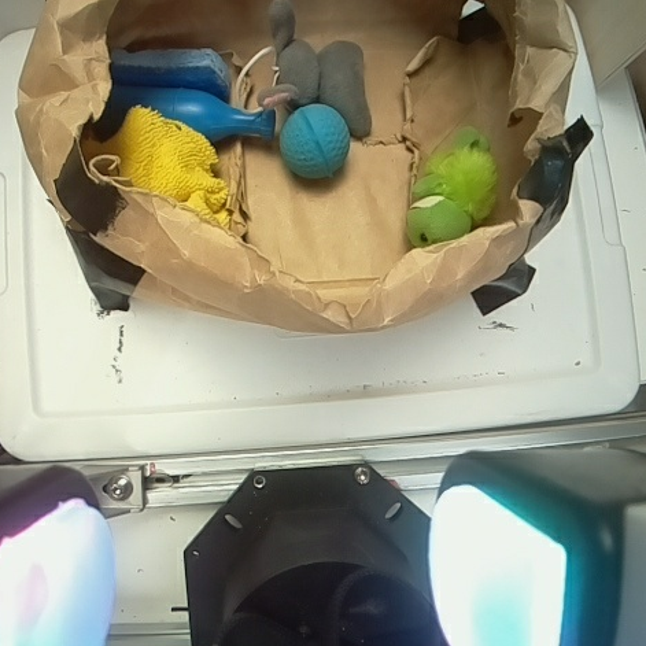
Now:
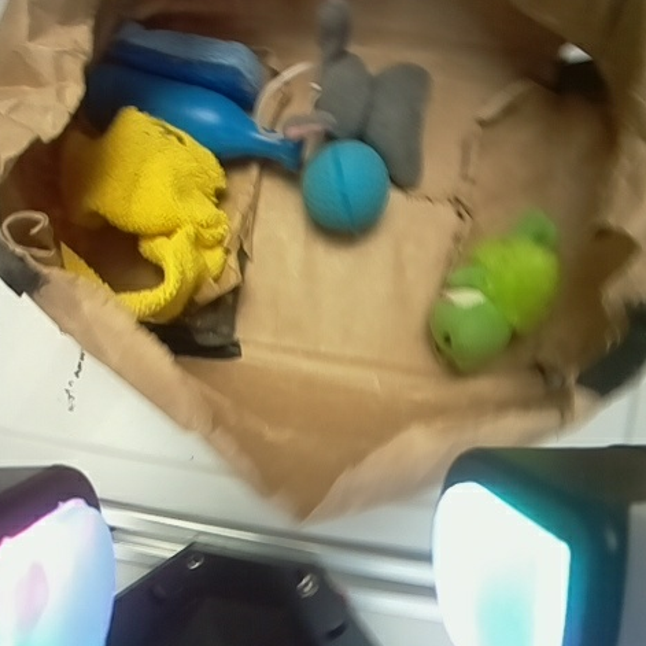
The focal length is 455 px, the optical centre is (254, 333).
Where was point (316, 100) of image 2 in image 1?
[277, 79]
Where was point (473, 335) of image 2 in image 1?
[442, 226]
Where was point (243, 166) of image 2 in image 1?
[228, 146]
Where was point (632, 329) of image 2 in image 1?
[549, 155]
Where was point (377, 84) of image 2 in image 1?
[323, 57]
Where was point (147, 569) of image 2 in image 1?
[219, 504]
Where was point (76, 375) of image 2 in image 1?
[118, 350]
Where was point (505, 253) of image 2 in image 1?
[451, 160]
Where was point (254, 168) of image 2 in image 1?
[237, 145]
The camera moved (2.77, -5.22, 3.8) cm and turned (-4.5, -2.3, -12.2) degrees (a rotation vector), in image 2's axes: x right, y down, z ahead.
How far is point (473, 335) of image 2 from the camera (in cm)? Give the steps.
Same point in image 1: (442, 226)
Lens distortion: small
With the camera's turn undone = (442, 226) rotated by (4.5, 2.3, 12.2) degrees = (490, 232)
Disparity in y = 232 - 335 = -103 px
Pixels from centre = 232 - 333 = -101 px
Depth = (focal length * move down - pixels from centre * move ahead) / disparity = (455 * (-5.22) - (-101) * 3.8) / (-103) = (-2375.1 - (-383.8)) / (-103) = -1991.3 / (-103) = 19.3 cm
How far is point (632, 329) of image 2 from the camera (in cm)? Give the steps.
Same point in image 1: (549, 155)
Lens distortion: too large to triangulate
Depth by eye: about 11.1 cm
